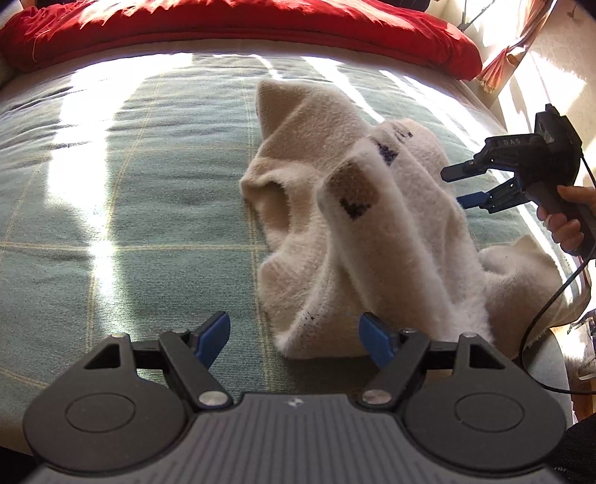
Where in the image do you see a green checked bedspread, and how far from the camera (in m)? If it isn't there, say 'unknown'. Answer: <130, 208>, 0.255 m
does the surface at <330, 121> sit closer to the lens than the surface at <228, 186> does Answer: Yes
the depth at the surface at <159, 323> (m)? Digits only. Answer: 0.207
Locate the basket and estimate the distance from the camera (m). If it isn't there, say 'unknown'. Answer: unknown
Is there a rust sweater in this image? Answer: No
